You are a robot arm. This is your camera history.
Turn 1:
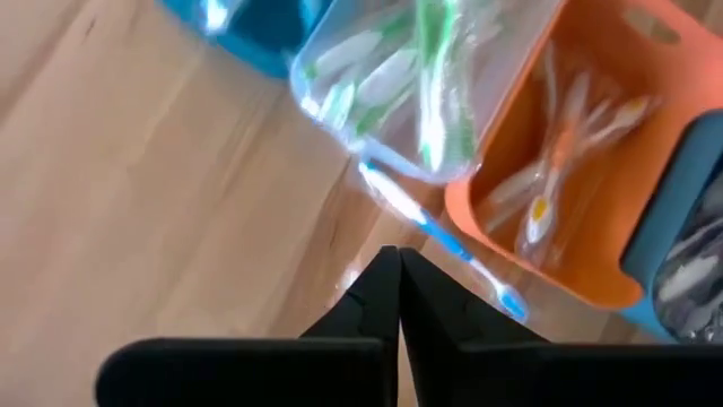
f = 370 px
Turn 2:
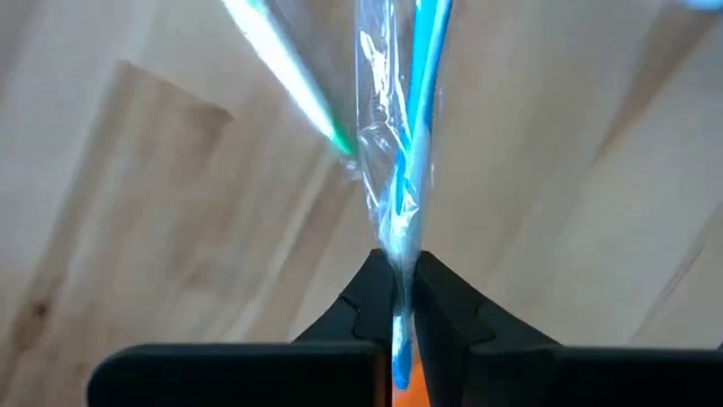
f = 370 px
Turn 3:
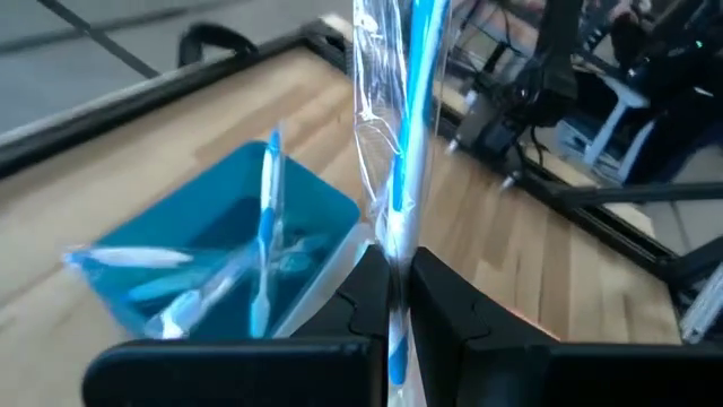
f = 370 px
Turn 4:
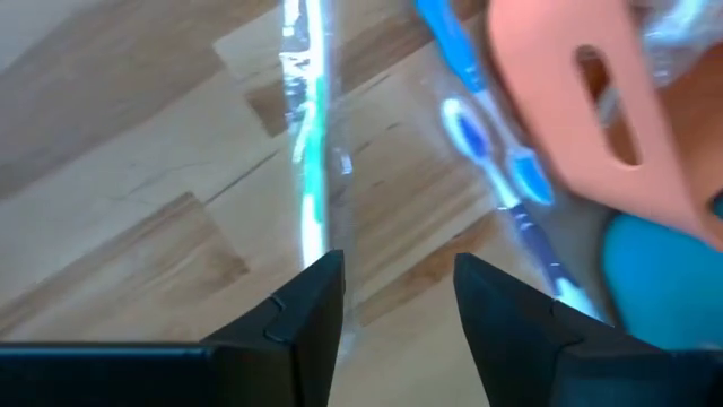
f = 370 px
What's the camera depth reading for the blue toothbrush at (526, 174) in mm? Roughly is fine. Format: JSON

{"estimate_mm": 180}

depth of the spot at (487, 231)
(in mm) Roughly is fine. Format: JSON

{"estimate_mm": 195}

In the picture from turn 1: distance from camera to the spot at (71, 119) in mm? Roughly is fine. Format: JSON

{"estimate_mm": 258}

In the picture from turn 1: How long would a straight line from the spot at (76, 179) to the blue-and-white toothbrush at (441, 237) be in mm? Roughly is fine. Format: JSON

{"estimate_mm": 273}

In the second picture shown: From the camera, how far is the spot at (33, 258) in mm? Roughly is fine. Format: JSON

{"estimate_mm": 137}

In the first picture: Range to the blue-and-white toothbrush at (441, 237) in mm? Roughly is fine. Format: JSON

{"estimate_mm": 294}

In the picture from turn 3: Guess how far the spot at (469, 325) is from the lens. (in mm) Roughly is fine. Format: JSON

{"estimate_mm": 62}

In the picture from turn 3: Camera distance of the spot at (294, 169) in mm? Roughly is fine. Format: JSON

{"estimate_mm": 346}

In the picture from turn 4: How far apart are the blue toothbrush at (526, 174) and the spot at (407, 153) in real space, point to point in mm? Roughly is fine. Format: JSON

{"estimate_mm": 61}

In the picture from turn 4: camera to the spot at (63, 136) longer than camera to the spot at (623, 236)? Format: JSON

{"estimate": false}

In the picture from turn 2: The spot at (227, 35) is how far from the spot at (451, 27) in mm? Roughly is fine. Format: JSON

{"estimate_mm": 84}

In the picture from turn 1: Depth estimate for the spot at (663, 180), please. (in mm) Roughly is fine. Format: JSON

{"estimate_mm": 274}

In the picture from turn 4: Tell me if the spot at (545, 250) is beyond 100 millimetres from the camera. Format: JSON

{"estimate": true}

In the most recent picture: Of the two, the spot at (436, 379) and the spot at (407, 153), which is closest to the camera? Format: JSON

{"estimate": "spot at (407, 153)"}

